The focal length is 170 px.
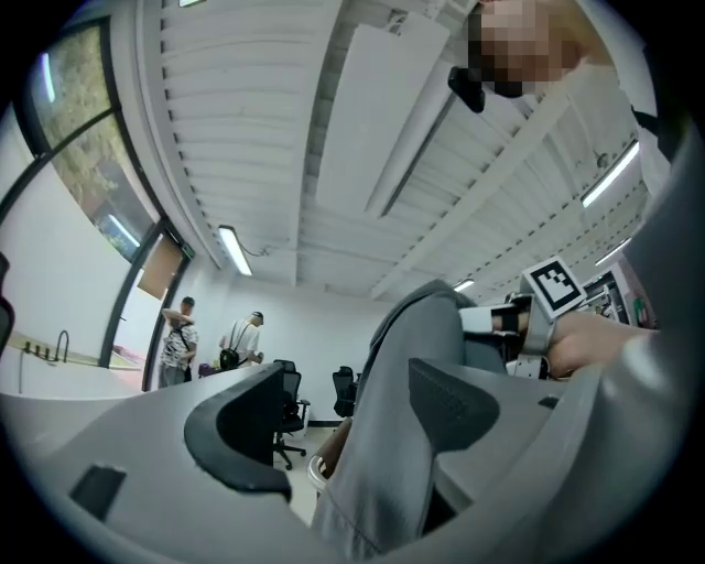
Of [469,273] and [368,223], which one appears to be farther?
[469,273]

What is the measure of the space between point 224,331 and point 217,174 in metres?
2.686

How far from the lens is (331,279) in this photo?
3.521 meters

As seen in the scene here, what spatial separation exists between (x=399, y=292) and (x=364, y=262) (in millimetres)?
1554

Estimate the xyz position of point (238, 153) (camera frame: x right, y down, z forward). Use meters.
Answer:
(-1.121, -1.268, 1.260)

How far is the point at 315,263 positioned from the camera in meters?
3.024

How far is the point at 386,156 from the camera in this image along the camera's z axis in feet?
3.548

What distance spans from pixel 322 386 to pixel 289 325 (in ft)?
4.464

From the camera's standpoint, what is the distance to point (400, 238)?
92.30 inches

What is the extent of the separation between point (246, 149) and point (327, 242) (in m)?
1.630

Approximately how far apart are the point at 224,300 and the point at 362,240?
286.6 cm

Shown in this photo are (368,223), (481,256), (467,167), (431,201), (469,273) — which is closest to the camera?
(467,167)

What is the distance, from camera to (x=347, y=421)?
432 mm

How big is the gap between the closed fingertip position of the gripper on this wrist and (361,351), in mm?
3618

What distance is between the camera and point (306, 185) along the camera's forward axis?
165.9 cm

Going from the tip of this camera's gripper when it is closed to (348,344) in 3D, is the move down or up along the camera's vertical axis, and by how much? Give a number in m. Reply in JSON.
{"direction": "down", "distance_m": 1.357}

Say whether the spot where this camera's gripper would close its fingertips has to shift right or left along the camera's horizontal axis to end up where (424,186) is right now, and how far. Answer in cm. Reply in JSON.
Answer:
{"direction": "right", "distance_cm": 82.2}

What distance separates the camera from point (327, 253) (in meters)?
2.706

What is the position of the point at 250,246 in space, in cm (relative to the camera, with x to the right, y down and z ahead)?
(-168.0, -54.5, 257.3)

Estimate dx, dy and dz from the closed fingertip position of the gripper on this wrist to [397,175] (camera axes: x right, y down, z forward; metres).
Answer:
(0.390, -0.894, 1.094)

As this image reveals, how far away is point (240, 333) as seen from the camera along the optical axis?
204.0 centimetres

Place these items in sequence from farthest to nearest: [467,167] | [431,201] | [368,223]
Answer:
[368,223]
[431,201]
[467,167]

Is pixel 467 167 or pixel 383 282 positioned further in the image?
pixel 383 282

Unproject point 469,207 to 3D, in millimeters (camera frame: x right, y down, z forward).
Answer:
(1366, -794, 1539)

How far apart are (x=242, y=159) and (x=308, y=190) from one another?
31.23 inches

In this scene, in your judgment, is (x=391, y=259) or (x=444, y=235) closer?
(x=444, y=235)

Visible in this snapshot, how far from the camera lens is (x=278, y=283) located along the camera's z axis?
3.439 meters
